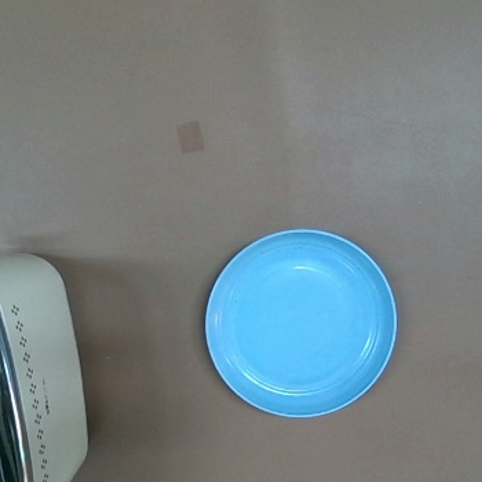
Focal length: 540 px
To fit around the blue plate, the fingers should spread 7.9 inches.
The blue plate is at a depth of 22.5 inches.
